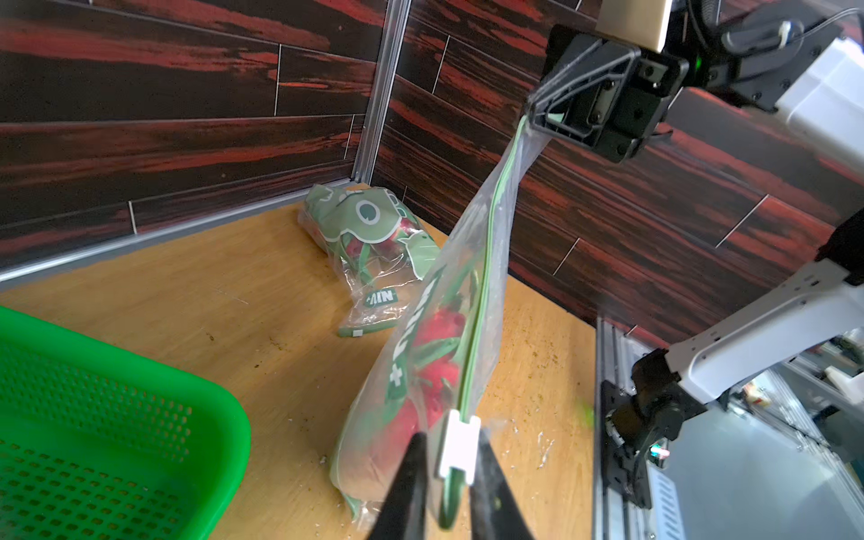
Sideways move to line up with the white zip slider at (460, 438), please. 0.5cm to the right
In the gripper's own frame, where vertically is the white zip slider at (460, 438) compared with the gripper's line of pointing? 0.9cm up
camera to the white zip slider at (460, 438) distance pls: 8.7cm
